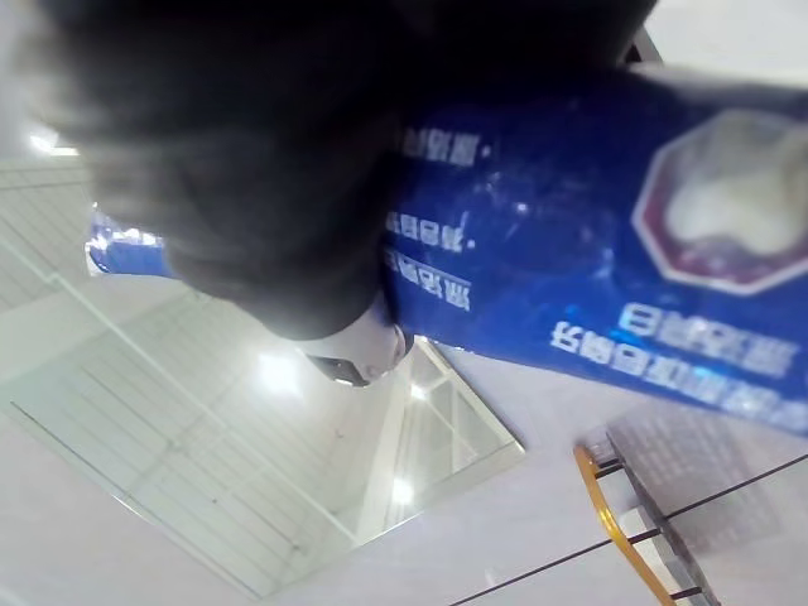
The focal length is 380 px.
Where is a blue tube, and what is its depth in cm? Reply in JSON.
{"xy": [595, 278], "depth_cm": 6.5}
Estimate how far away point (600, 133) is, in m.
0.06
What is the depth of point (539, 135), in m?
0.07
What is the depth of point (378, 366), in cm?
10.3
